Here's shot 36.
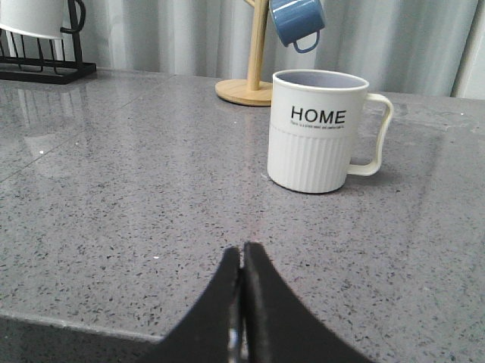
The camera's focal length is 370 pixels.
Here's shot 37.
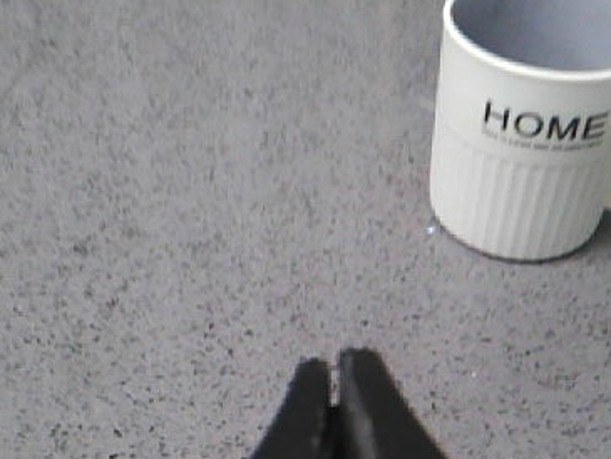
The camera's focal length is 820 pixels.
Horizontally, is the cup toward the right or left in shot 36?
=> right
